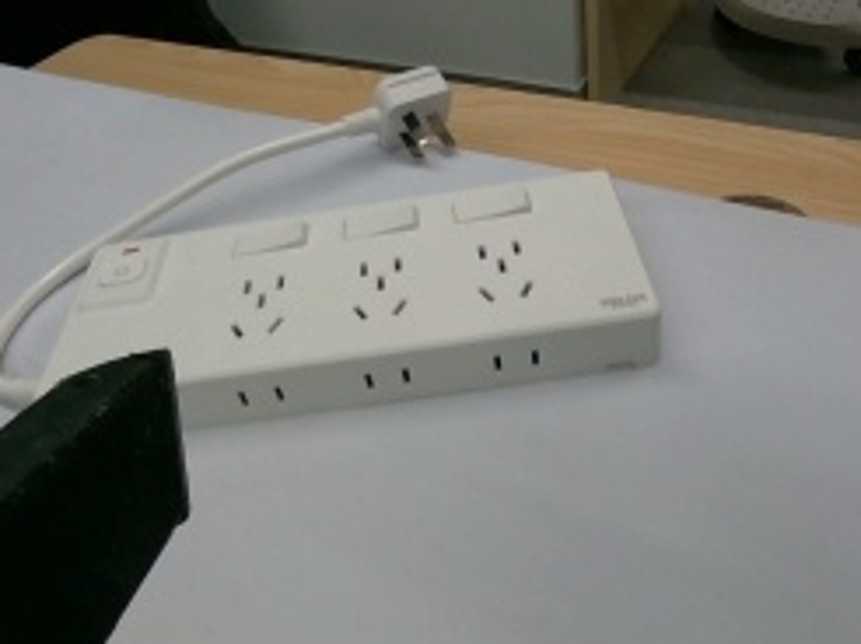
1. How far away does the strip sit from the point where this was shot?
About 10.2 inches.
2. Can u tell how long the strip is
About 8.2 inches.
